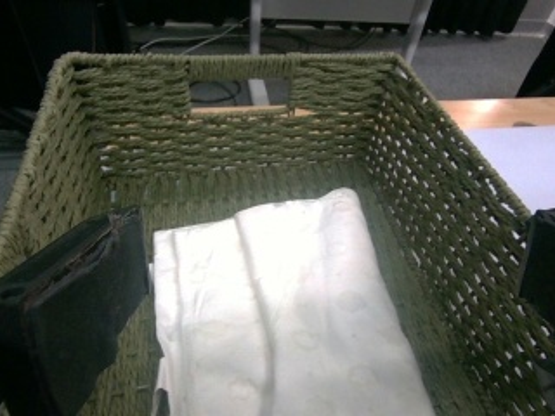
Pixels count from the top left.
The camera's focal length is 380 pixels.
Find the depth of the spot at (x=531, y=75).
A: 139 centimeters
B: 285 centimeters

A

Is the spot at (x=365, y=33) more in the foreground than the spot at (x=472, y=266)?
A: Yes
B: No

B

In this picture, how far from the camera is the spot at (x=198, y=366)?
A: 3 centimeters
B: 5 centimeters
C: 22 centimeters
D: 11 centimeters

C

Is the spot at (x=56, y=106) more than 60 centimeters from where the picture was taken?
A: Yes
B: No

B

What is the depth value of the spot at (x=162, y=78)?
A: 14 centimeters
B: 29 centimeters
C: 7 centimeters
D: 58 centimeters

B

